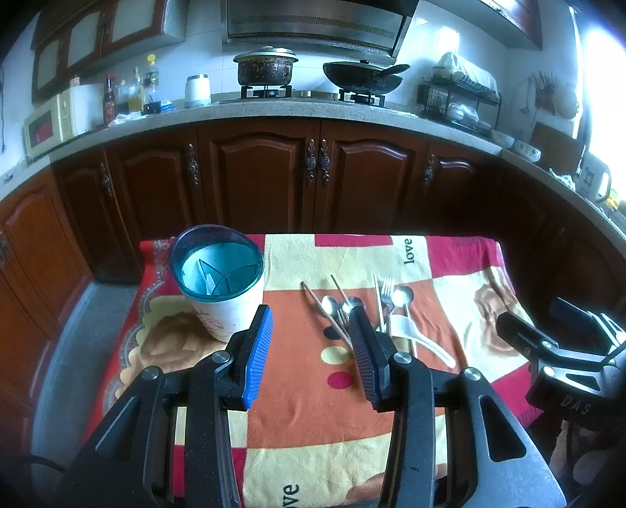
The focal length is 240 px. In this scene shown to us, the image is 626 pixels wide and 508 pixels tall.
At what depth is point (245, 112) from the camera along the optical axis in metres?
0.610

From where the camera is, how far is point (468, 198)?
2.870 feet

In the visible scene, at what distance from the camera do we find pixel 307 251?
0.452 metres

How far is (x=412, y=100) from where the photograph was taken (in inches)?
42.71

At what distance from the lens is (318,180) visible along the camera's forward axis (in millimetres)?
794

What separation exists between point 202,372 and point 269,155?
29.68 inches

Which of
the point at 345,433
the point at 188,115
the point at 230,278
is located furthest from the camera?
the point at 188,115

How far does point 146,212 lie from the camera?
30.87 inches

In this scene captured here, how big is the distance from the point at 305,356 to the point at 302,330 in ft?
0.155

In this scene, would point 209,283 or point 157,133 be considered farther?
point 157,133

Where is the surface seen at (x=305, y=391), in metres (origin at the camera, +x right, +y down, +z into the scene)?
(-0.005, 0.179, 0.283)

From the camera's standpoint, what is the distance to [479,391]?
0.183ft

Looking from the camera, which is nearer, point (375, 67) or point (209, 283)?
point (209, 283)

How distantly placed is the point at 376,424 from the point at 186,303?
1.177ft

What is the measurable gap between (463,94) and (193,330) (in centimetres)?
152.2

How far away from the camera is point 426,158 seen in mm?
763

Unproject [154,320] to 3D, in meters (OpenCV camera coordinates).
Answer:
(-0.268, 0.112, 0.346)

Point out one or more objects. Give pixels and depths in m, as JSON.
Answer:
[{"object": "cabinets", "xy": [258, 176], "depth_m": 0.766}, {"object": "table", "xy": [305, 422], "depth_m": 0.247}]
